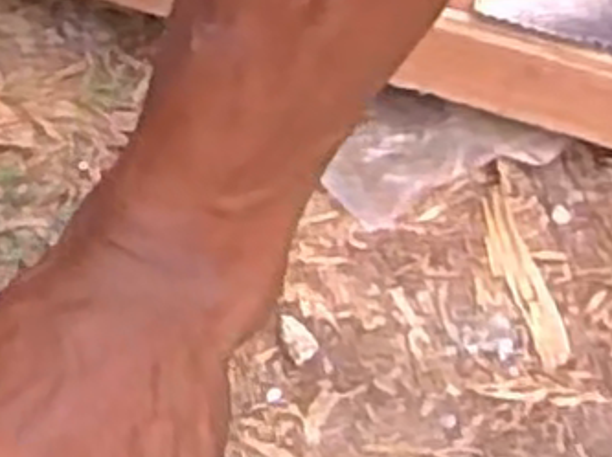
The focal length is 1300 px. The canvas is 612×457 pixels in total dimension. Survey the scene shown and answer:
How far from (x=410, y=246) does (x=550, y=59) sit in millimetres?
133

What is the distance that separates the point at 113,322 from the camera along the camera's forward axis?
0.31 metres

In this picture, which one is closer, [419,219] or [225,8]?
[225,8]

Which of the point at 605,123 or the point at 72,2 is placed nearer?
the point at 605,123

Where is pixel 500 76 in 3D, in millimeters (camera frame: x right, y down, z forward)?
(111, -87, 751)

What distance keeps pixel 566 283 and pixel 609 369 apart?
0.06 meters

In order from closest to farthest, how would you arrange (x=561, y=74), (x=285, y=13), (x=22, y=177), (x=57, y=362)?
(x=285, y=13)
(x=57, y=362)
(x=561, y=74)
(x=22, y=177)

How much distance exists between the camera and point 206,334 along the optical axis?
0.33 meters

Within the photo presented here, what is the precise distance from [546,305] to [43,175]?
316 mm

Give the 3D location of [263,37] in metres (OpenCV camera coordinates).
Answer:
(-0.009, -0.041, 0.277)

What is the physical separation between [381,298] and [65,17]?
30.2 cm

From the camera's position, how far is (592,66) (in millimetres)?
719

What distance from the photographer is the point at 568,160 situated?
82.3cm

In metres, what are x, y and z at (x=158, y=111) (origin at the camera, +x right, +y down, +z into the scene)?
(-0.035, -0.028, 0.304)

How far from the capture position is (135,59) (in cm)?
86.3

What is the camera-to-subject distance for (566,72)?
72.4cm

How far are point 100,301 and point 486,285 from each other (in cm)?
46.3

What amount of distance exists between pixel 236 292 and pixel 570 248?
0.48m

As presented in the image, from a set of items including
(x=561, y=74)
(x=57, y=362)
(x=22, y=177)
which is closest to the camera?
(x=57, y=362)

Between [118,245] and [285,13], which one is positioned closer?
[285,13]

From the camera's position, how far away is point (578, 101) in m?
0.73

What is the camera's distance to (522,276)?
75.3 centimetres

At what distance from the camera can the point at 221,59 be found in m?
0.29
